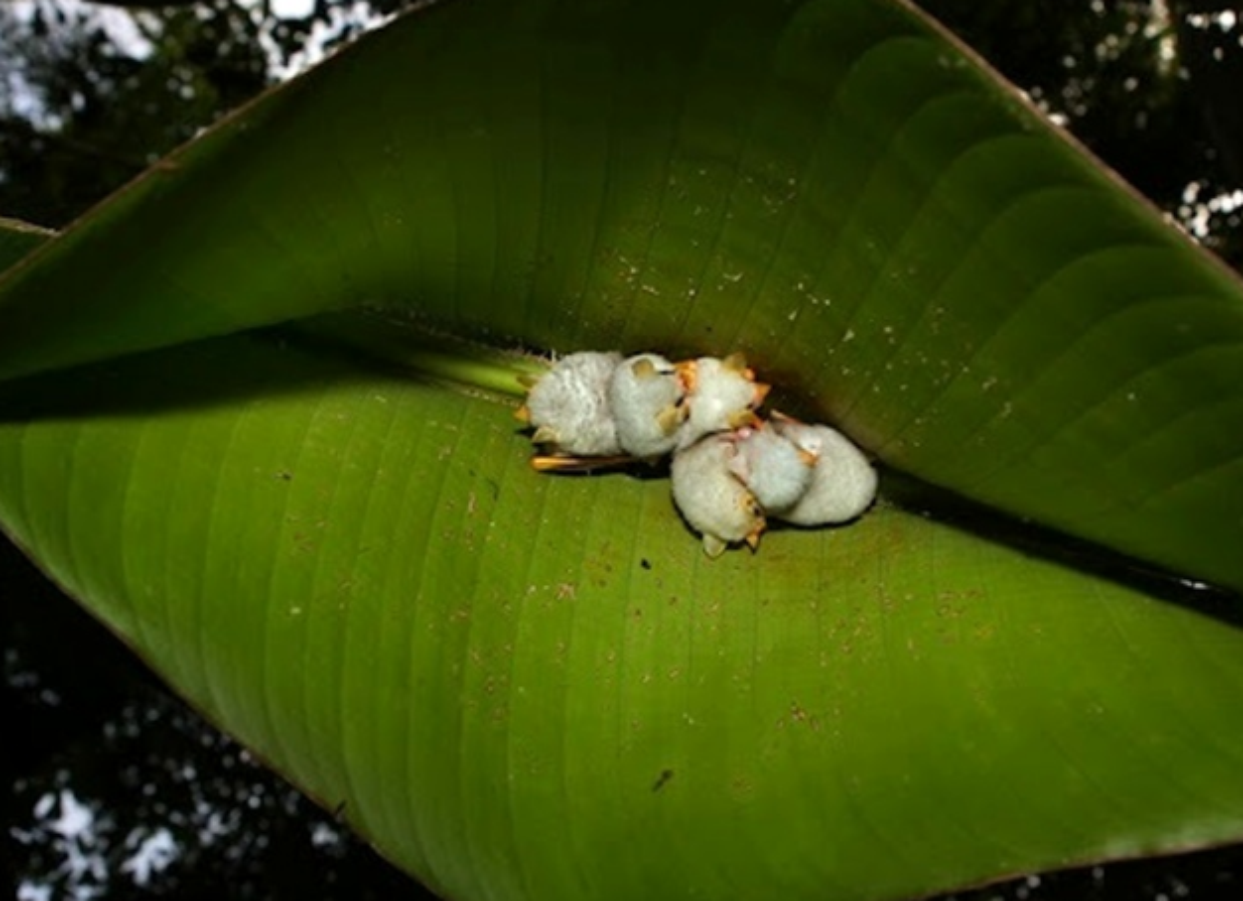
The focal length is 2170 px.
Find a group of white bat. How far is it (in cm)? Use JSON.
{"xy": [697, 439], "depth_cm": 76.2}
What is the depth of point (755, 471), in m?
0.746
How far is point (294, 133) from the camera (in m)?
0.629
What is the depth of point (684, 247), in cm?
71.2
